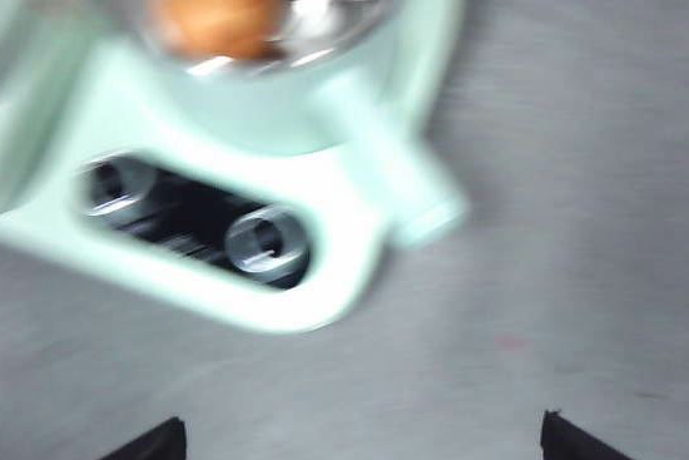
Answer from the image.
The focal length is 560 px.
Query: Does the orange-brown potato located at 198,28 sit on the left-hand side of the gripper in this picture?
Result: yes
Query: Vertical offset of the orange-brown potato located at 198,28 w.r.t. gripper axis, tool frame.
Result: 92 mm up
